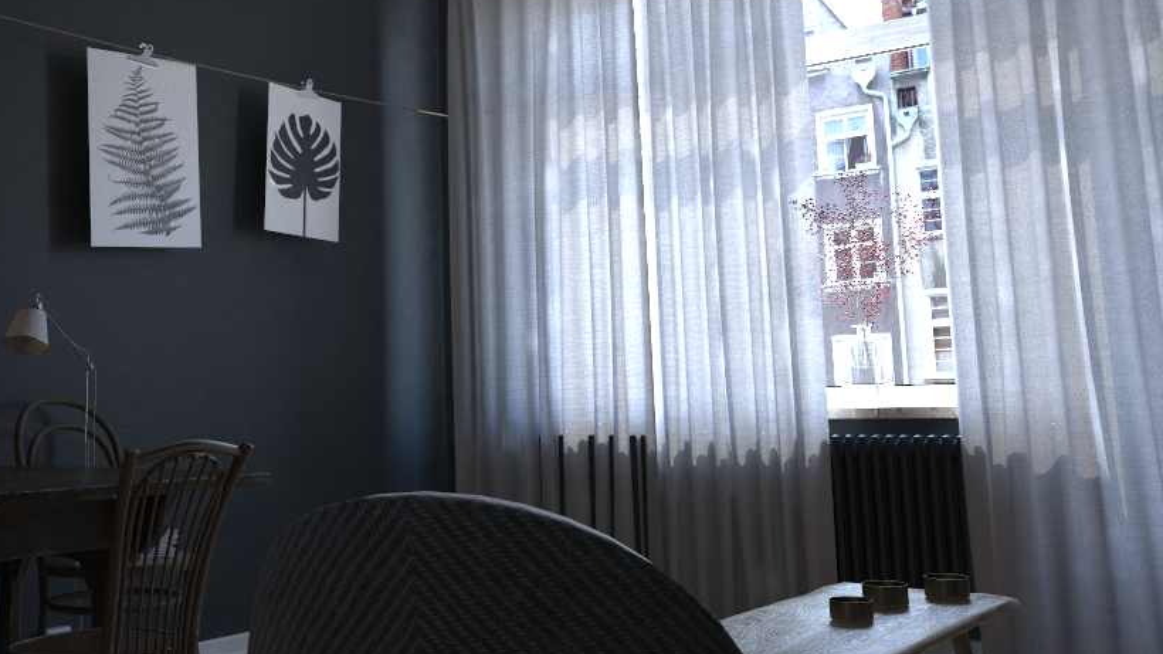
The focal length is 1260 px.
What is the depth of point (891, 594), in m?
2.000
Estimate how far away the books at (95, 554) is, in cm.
365.3
